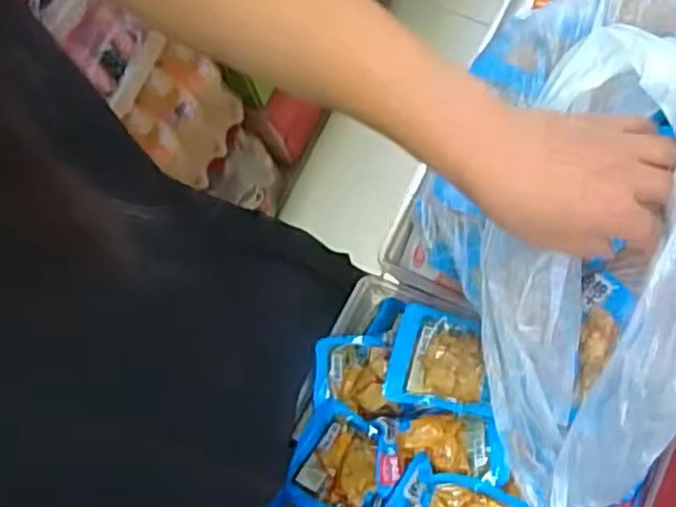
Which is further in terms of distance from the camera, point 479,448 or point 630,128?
point 479,448

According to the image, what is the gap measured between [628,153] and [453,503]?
0.797 feet

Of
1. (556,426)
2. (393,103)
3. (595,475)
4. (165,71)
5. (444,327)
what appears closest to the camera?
(393,103)

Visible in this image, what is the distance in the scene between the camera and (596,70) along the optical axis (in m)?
0.403

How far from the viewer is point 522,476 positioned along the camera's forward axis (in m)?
0.445

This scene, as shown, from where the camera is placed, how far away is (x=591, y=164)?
0.360 m

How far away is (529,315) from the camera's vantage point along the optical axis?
42.0 cm

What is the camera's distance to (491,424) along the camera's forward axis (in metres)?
0.476

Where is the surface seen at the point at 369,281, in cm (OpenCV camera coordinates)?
(2.5, 2.1, 52.6)

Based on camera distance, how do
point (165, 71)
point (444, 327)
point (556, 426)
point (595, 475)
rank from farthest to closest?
point (165, 71) → point (444, 327) → point (556, 426) → point (595, 475)

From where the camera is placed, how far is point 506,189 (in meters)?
0.357

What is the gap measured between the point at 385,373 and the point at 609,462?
17.4 cm

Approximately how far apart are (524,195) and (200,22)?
175mm

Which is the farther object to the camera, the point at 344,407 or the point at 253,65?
the point at 344,407

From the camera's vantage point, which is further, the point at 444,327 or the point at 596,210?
the point at 444,327

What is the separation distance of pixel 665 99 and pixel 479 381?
0.730 ft

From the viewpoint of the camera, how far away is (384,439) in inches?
19.17

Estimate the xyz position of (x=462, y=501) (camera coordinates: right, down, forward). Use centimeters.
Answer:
(8.0, 16.0, 44.3)

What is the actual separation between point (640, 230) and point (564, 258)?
0.058 metres

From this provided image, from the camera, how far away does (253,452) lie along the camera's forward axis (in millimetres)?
455

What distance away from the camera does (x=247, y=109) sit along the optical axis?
1307mm

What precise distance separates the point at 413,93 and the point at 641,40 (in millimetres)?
140

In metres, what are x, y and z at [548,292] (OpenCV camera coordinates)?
(0.128, 0.024, 0.416)
